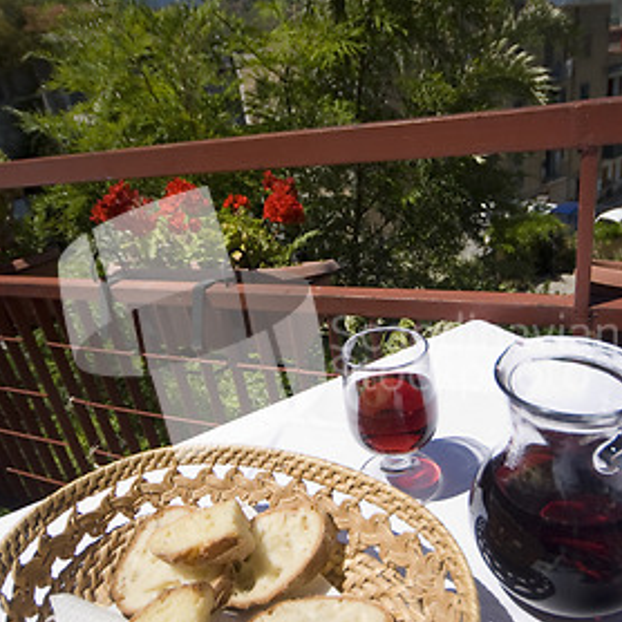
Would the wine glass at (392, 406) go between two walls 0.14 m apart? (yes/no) yes
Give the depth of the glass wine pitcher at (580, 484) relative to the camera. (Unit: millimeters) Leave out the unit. 327
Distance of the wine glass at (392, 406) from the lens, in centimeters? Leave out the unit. 44.5
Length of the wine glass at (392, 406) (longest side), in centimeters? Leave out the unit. 12.1
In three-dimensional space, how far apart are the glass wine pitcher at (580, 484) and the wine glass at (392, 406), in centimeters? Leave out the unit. 14.7
